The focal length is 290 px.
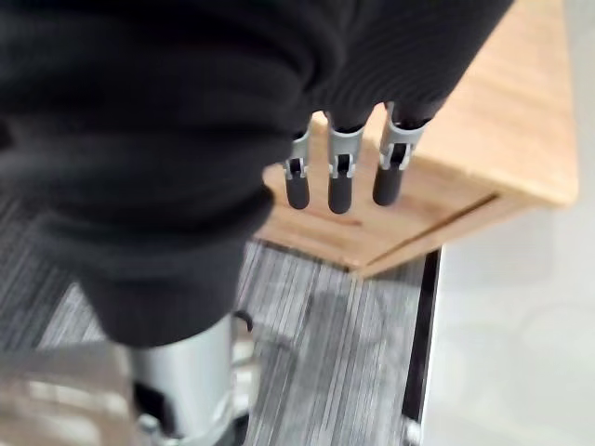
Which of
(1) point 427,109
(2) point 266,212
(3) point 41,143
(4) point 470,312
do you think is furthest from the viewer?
(4) point 470,312

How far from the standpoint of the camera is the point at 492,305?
1.844ft

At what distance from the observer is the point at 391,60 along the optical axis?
2.80 inches

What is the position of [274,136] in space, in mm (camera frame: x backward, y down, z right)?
(-63, -22, -2)

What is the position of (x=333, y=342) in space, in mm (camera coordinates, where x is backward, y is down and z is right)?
(-694, 249, 118)

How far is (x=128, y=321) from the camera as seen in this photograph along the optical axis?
2.93 inches

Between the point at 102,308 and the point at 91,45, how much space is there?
0.057 meters

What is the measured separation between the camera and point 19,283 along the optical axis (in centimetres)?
60.6

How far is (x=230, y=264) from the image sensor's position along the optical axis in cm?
7.3

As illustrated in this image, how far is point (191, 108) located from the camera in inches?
1.94

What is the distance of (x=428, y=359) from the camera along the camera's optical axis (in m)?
0.713

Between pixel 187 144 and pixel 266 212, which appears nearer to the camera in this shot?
pixel 187 144

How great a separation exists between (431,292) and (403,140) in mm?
742

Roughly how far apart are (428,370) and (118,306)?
0.799 meters

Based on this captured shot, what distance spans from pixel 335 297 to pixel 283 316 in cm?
13.7

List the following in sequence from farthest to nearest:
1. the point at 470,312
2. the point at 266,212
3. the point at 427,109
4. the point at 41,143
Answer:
1. the point at 470,312
2. the point at 427,109
3. the point at 266,212
4. the point at 41,143

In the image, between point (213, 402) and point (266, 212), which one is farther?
point (213, 402)

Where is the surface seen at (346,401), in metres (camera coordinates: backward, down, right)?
(-0.668, 0.374, 0.142)

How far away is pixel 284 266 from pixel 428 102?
2.084 feet

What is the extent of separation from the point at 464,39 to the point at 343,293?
69.3 cm

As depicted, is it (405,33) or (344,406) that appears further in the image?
(344,406)

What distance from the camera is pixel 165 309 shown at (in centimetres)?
7.3

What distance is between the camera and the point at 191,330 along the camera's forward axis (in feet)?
0.262
